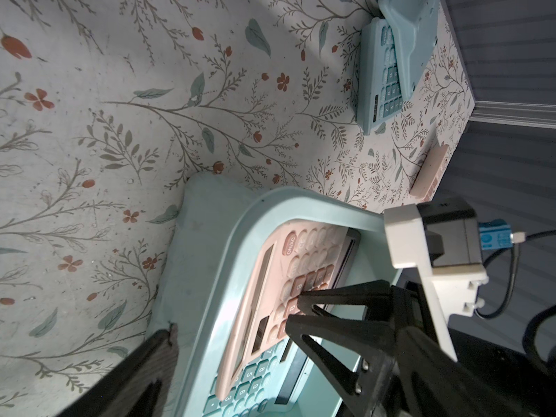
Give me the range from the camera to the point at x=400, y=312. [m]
0.161 meters
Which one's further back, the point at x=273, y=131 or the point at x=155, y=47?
the point at x=273, y=131
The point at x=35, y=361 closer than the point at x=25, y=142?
no
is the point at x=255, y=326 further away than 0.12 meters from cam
yes
